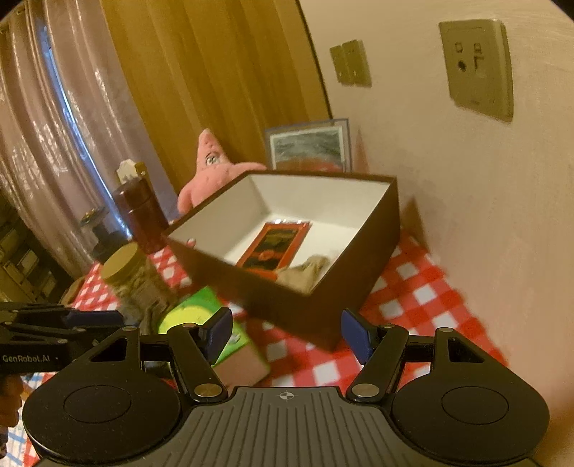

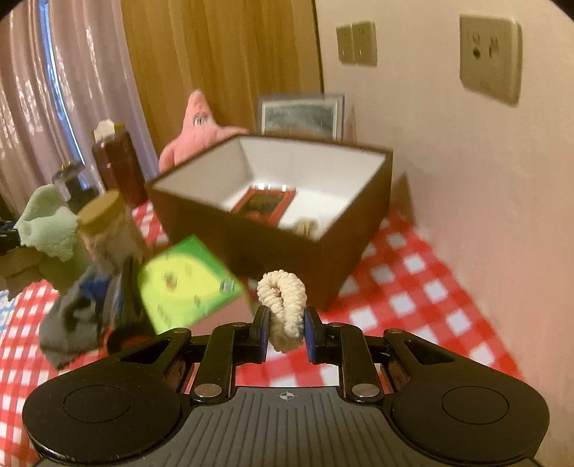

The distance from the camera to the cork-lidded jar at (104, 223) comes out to 33 cm.
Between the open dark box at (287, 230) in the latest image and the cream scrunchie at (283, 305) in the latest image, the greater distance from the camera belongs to the open dark box.
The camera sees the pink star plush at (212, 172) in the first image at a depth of 61 cm.
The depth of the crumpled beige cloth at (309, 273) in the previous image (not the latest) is 42 cm.
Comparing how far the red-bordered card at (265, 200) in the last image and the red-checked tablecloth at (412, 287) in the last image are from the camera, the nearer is the red-checked tablecloth.
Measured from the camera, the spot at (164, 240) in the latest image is 48 cm away.
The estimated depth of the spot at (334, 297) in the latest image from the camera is 33 cm.
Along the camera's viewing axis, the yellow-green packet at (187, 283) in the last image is 27 cm out.
